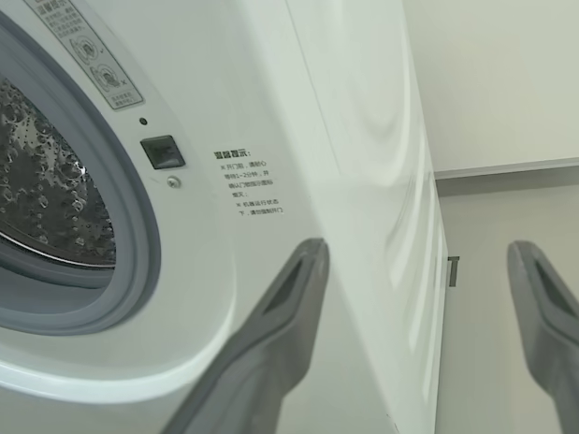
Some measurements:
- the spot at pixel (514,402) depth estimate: 53.7 cm
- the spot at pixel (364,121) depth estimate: 37.6 cm
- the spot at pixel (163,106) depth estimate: 28.1 cm
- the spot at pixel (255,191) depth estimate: 27.7 cm
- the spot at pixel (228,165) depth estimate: 27.1 cm
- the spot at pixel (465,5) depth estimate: 70.8 cm
